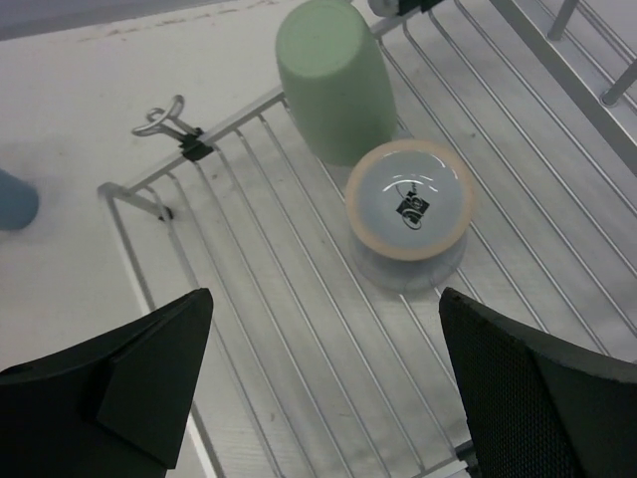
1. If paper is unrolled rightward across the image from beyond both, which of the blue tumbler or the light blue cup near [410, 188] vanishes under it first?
The blue tumbler.
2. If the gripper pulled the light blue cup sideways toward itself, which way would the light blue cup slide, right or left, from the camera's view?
Left.
